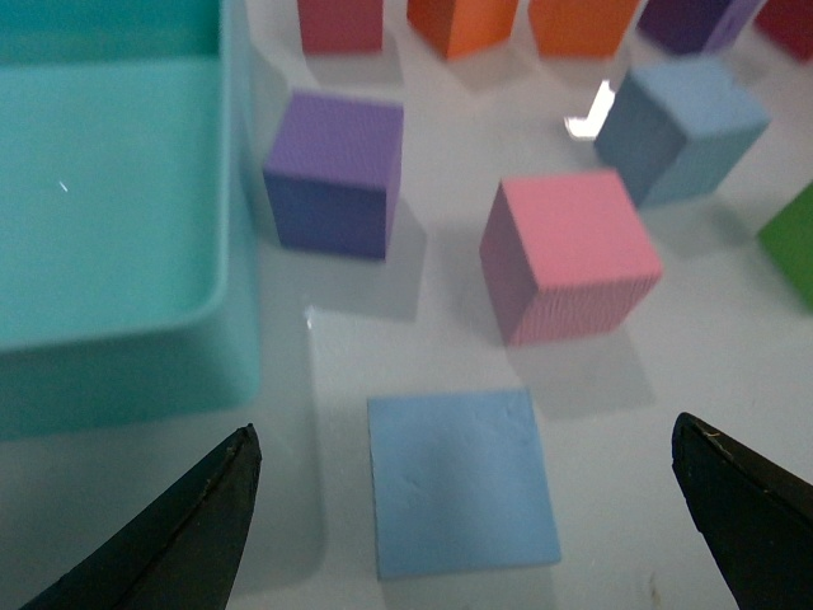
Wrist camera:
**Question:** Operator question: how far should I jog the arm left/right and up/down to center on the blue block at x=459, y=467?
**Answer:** 0.010m right, 0.064m down

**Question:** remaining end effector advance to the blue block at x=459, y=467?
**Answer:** 0.047m

